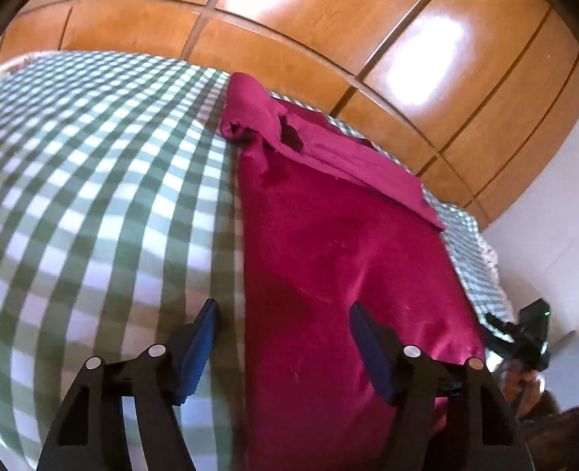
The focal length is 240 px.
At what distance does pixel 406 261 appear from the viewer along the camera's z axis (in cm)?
24.3

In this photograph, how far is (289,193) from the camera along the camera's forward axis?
204 mm

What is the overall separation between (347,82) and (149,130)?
1.576 ft

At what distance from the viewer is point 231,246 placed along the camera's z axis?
0.459 feet

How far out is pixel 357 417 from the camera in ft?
0.314

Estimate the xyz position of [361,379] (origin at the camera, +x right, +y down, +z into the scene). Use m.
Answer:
(0.041, 0.080, 0.111)

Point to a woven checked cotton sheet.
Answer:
(94, 181)

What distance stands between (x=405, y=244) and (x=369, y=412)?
0.697 feet

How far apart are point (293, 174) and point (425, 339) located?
0.204 meters

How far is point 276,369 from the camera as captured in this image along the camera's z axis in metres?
0.097

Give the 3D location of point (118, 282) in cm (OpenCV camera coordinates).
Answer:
(-7.9, 2.1, 8.7)

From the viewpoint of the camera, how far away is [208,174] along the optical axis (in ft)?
0.582

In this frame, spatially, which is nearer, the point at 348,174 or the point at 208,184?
the point at 208,184

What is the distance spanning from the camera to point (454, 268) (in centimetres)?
37.0

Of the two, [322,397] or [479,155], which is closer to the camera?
[322,397]

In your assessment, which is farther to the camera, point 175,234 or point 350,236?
point 350,236

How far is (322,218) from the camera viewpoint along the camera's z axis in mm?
205

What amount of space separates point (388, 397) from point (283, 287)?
8.4cm
